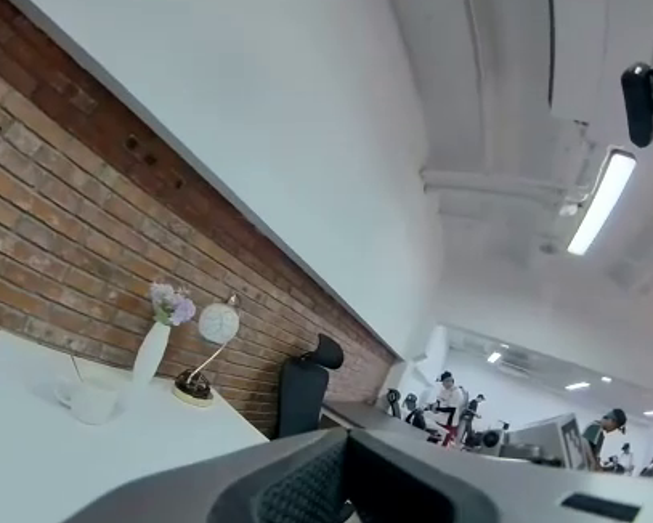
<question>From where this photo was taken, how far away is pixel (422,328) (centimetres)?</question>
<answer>309.8 cm.</answer>
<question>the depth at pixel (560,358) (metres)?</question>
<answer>2.094 m.</answer>
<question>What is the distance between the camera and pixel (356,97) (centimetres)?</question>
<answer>117.2 cm.</answer>
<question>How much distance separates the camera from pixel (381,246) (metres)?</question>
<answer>1.674 m.</answer>
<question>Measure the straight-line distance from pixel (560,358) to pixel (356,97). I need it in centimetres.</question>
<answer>354.3 cm.</answer>
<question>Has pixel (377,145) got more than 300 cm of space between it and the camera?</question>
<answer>No.</answer>
